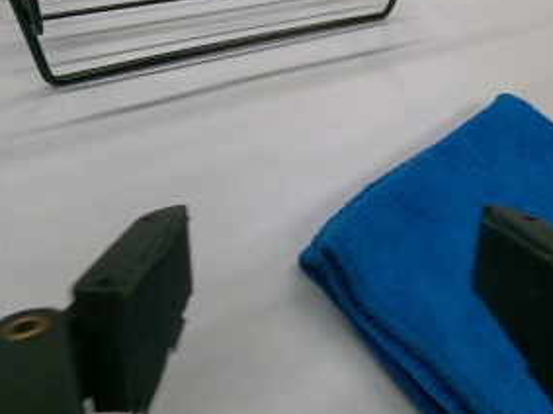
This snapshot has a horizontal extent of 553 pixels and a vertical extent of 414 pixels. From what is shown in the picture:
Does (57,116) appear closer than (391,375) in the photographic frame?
No

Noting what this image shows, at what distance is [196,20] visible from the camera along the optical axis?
0.227 metres

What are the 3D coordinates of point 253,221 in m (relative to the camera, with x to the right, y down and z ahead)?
(-0.009, 0.006, 0.163)

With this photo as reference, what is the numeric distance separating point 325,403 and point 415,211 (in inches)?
3.26

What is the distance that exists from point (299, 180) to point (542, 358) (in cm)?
11.6

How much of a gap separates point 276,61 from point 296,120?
4.2cm

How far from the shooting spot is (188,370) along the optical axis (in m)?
0.130

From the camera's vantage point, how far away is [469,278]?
0.529ft

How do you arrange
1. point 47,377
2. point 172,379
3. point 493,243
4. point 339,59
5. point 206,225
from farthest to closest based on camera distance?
point 339,59 > point 206,225 > point 172,379 > point 493,243 > point 47,377

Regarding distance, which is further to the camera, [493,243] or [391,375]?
[391,375]

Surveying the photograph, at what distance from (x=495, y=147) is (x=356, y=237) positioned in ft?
0.318

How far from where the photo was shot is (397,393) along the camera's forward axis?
136 millimetres

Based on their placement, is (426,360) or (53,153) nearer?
(426,360)

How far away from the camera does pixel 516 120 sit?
21.1 cm

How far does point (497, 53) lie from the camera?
0.260m

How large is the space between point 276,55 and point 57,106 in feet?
0.356

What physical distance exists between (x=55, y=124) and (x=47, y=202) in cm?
3.9

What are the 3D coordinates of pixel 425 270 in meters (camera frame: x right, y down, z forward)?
(0.056, 0.024, 0.159)

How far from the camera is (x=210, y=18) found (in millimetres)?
230

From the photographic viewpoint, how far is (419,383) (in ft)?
0.444

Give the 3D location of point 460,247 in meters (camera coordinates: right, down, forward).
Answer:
(0.074, 0.016, 0.168)

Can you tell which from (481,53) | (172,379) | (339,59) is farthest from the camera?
(481,53)

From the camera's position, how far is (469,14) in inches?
11.11
